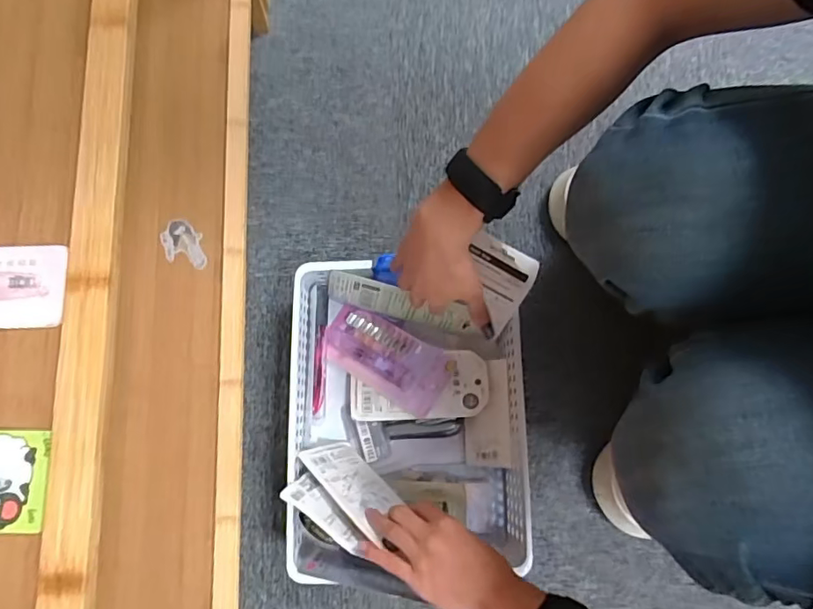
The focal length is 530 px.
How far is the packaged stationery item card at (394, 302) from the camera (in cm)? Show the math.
Edges: (327, 283), (471, 322)
Real size ≈ 17.8 cm
Apparent size = √((471 − 327)² + (322 − 283)²) = 149 px
Depth = focal length × real size ÷ apparent size = 530 × 17.8 ÷ 149 = 63.3 cm
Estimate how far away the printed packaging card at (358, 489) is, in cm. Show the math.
Edges: (299, 452), (384, 548)
Real size ≈ 14.0 cm
Apparent size = √((384 − 299)² + (548 − 452)²) = 128 px
Depth = focal length × real size ÷ apparent size = 530 × 14.0 ÷ 128 = 58.0 cm
